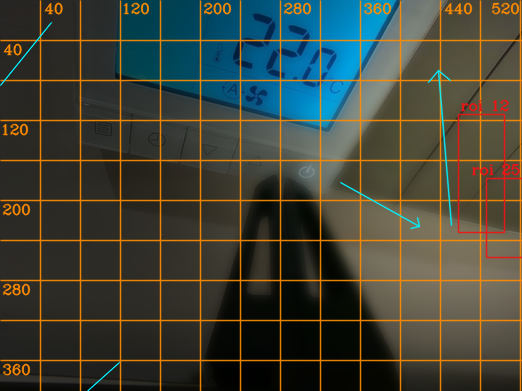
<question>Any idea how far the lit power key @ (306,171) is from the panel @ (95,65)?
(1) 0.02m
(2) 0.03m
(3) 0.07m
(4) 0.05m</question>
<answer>3</answer>
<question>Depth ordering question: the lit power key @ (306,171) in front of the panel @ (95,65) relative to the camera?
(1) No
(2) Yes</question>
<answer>1</answer>
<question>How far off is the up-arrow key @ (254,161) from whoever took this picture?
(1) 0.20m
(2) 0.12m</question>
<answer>2</answer>
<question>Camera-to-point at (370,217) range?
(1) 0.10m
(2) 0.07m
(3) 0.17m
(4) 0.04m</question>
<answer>3</answer>
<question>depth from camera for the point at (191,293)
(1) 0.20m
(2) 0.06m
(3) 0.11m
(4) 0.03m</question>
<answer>1</answer>
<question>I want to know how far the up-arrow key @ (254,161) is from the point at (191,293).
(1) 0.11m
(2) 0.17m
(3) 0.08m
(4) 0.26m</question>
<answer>1</answer>
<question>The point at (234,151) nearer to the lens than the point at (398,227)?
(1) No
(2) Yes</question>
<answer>2</answer>
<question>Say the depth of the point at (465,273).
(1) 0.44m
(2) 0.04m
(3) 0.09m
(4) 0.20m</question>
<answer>4</answer>
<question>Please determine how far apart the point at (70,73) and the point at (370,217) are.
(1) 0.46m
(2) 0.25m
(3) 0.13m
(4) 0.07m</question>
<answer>3</answer>
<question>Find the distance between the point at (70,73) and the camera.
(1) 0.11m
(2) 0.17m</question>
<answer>1</answer>
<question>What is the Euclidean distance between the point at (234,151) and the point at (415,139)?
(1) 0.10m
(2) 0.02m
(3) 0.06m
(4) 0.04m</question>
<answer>3</answer>
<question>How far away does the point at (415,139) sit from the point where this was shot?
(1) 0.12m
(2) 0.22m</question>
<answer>1</answer>
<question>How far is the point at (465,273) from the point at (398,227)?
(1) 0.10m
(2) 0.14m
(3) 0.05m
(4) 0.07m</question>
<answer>4</answer>
